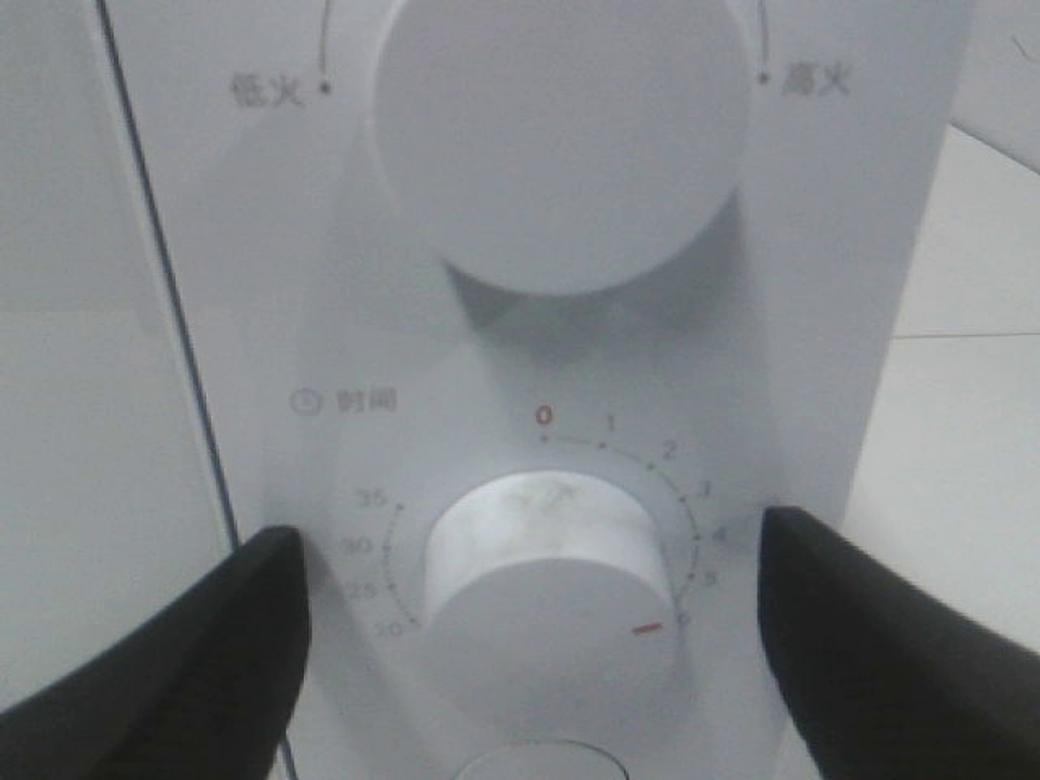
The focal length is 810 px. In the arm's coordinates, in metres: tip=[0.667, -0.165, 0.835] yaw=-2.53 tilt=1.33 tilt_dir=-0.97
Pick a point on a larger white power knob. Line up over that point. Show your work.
Larger white power knob: pixel (563, 130)
Where the gripper would land: (555, 634)
Offset right in the image ≈ -0.007 m
Offset up in the image ≈ 0.002 m
Image right, in the arm's axes = (cos(yaw), sin(yaw)) = (cos(-2.53), sin(-2.53)) = (-0.819, -0.574)
Image up, in the arm's axes = (-sin(yaw), cos(yaw)) = (0.574, -0.819)
Move = offset right × image right + offset up × image up = -0.007 × (-0.819, -0.574) + 0.002 × (0.574, -0.819) = (0.007, 0.002) m
New position = tip + move = (0.667, -0.165) + (0.007, 0.002) = (0.674, -0.163) m
Distance to move = √(0.007² + 0.002²) = 0.007 m
Lined up before moving (within 0.02 m)? 0.007 < 0.02, so yes
